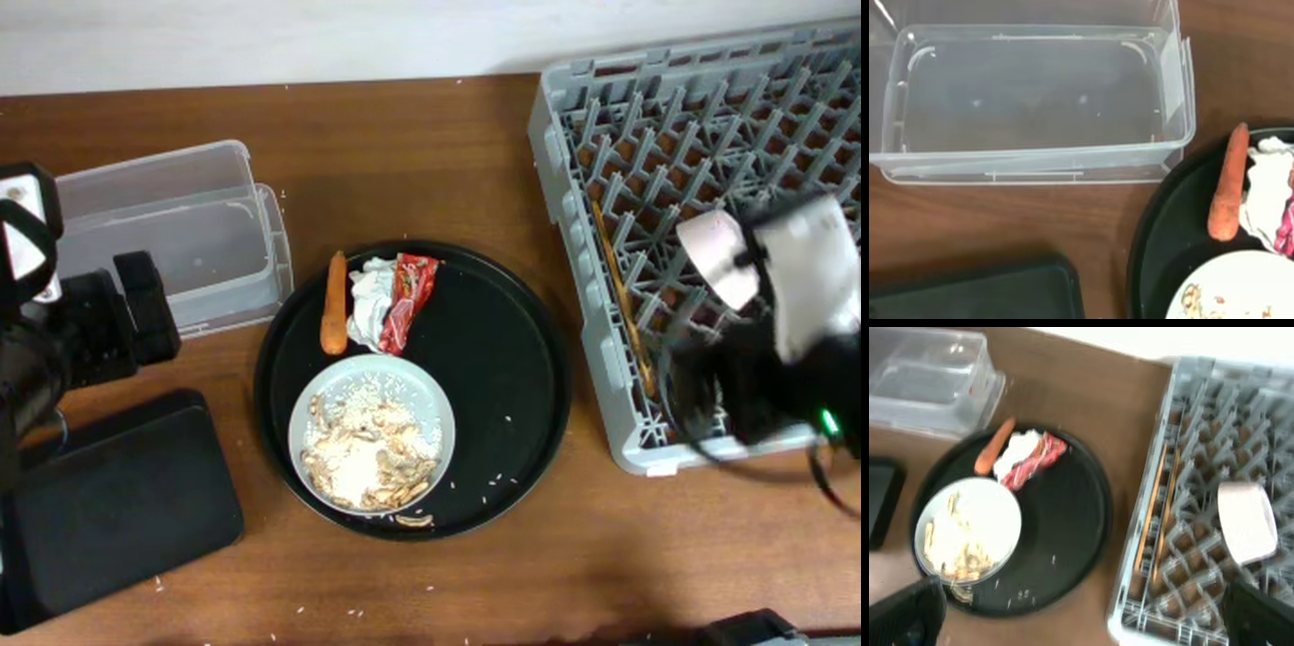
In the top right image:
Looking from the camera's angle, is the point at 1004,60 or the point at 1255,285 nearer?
the point at 1255,285

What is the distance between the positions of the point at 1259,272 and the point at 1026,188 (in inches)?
10.22

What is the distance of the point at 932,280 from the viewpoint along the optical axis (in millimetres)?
474

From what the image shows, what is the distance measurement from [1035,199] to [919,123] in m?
0.157

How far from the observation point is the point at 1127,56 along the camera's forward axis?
55.6 centimetres

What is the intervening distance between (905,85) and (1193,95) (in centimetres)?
32.6

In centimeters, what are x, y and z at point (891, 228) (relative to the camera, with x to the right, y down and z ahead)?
(-19.7, 7.1, 49.6)

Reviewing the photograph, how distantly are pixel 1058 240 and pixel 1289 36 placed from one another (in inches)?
15.00

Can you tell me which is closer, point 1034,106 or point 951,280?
point 951,280

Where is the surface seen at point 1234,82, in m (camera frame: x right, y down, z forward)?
(0.185, -0.093, 0.548)

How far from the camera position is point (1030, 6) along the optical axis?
526 millimetres

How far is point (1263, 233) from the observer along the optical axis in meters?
0.469

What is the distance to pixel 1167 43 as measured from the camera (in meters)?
0.486

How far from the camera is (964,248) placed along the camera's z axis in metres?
0.489

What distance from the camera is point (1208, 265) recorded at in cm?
46.1

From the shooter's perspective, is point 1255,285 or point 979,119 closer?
point 1255,285

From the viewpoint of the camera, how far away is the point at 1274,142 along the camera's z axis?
1.656 ft

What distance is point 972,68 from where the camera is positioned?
1.811ft

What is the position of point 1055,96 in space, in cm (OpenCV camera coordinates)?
(-2.9, -7.2, 54.1)

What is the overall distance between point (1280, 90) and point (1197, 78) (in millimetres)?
102

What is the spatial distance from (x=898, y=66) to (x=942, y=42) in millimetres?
58
